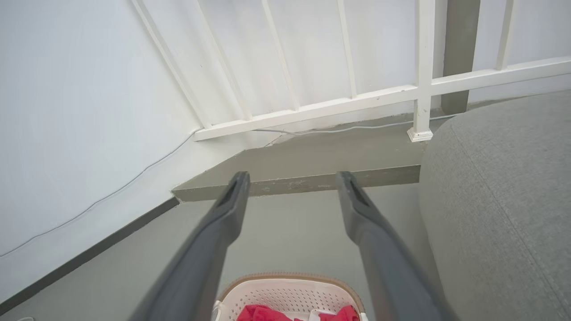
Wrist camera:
### depth from camera for the spot at x=268, y=200
(Unit: cm)
81.8

### depth from camera for the spot at x=152, y=259
(Unit: cm)
76.1

### depth from camera for the spot at x=283, y=175
(Unit: cm)
79.4

### depth from camera for the spot at x=108, y=29
(Unit: cm)
66.3

